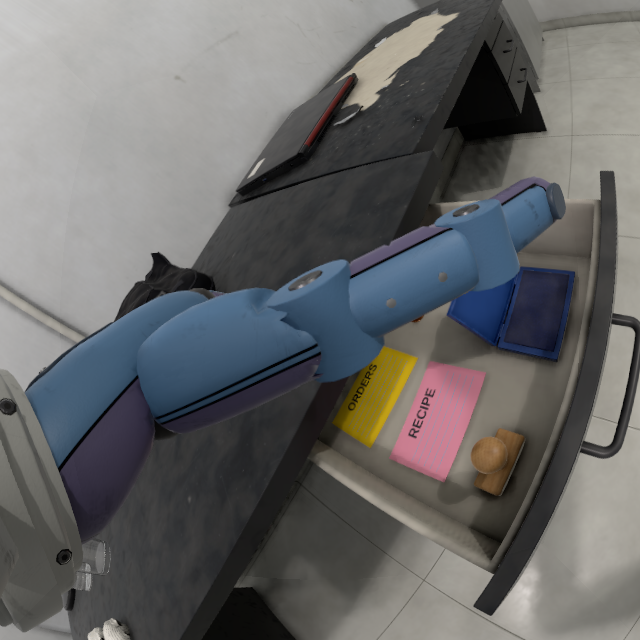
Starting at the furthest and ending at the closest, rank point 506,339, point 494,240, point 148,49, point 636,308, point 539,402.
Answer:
point 636,308 > point 148,49 > point 506,339 > point 539,402 > point 494,240

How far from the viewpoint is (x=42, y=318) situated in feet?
1.908

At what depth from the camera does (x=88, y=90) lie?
540 millimetres

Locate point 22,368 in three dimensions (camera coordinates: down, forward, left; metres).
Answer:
(0.119, 0.573, 0.729)

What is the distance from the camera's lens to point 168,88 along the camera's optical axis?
667 millimetres

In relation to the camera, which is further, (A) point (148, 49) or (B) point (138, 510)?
(A) point (148, 49)

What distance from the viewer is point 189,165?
2.494 ft

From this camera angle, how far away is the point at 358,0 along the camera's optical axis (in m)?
0.948

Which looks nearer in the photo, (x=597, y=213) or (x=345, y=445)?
(x=597, y=213)

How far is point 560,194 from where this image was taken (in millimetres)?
69

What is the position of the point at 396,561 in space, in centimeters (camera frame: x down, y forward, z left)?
(71.2, 77.6, -22.5)

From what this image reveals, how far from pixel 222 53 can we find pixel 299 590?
1.768m

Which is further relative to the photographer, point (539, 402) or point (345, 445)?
point (345, 445)

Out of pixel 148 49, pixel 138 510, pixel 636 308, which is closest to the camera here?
pixel 138 510

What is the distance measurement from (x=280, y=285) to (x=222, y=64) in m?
0.803

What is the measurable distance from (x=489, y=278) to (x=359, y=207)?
0.346 metres

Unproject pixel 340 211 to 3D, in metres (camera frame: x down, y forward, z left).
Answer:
(-0.141, 0.413, -0.027)

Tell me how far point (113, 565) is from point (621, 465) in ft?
3.615

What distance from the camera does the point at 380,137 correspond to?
0.452 m

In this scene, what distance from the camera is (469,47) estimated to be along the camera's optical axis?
43.8 centimetres

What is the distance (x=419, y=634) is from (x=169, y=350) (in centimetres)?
106.0

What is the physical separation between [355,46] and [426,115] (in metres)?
0.987

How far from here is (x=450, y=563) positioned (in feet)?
2.227
